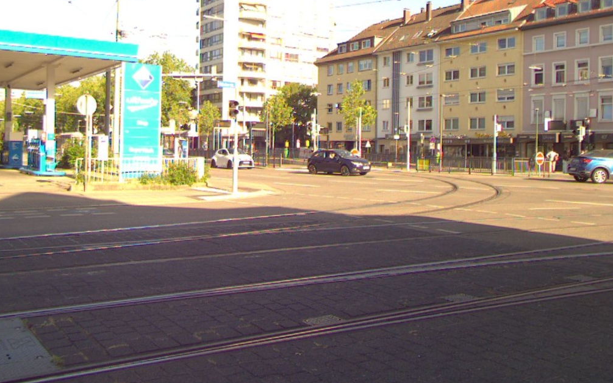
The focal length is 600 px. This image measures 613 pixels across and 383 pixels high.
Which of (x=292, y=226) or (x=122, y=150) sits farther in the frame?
(x=122, y=150)

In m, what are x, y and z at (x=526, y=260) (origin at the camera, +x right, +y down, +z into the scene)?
(2.59, 0.78, 7.75)

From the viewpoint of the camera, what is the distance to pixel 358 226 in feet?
33.7

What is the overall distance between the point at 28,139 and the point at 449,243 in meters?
22.3

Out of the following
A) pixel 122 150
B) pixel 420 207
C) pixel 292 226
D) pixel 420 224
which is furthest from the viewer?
pixel 122 150

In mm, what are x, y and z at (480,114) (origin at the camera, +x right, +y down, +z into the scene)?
(19218, -8425, 70341)

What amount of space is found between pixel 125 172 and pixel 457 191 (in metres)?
10.4

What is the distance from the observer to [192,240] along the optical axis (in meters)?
8.30

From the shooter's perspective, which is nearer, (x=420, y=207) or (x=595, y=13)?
(x=420, y=207)

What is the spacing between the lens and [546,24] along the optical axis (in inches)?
2517

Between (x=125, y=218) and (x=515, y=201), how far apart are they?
9885mm

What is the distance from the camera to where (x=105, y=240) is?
8.16 m

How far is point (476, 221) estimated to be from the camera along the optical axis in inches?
458

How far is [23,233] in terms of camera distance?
844 centimetres

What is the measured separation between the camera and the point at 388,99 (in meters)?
80.6

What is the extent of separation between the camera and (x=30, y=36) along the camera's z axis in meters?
20.5

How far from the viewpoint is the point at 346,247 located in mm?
8101

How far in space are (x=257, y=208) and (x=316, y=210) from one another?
1.28 metres

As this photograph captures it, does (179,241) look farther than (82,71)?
No

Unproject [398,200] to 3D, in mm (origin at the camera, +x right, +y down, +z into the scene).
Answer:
(2198, 205, 15268)

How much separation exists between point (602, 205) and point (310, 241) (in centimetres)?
988

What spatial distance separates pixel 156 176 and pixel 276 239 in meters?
11.1

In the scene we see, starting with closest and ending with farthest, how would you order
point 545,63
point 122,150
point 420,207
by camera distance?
point 420,207 < point 122,150 < point 545,63
